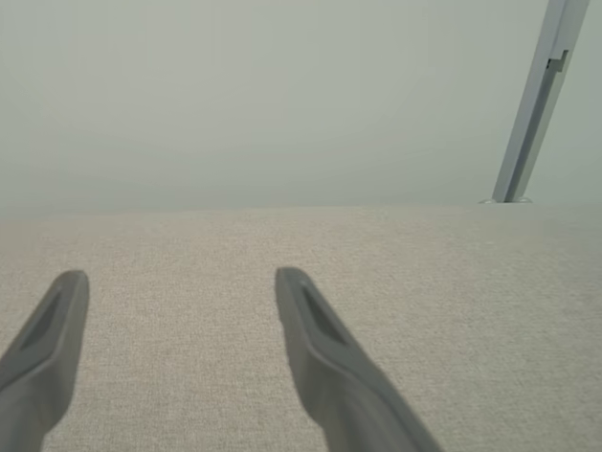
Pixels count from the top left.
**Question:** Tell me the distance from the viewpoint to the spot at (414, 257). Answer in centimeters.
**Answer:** Roughly 45 centimeters from the viewpoint.

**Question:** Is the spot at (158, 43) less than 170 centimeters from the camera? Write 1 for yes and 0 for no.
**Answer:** 1

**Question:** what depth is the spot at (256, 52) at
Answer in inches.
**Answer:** 29 inches or so.

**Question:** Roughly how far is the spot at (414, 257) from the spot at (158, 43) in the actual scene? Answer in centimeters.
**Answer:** That's roughly 51 centimeters.

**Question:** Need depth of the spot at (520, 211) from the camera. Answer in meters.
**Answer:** Approximately 0.59 meters.

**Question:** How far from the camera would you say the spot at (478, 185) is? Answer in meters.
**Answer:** Maybe 0.95 meters.

